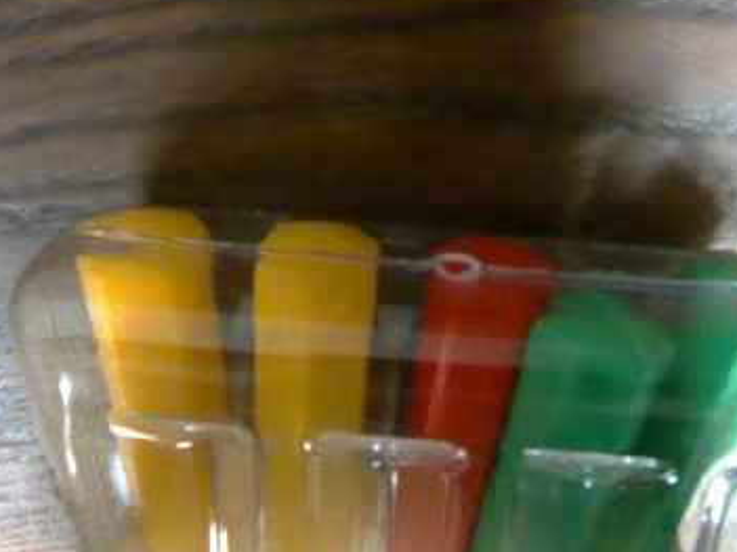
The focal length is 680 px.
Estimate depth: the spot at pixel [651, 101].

64 mm

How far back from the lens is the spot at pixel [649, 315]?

54 mm

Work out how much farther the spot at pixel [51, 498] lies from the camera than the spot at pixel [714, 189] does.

25 mm

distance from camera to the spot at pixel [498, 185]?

68 mm

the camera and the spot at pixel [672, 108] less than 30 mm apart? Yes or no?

no

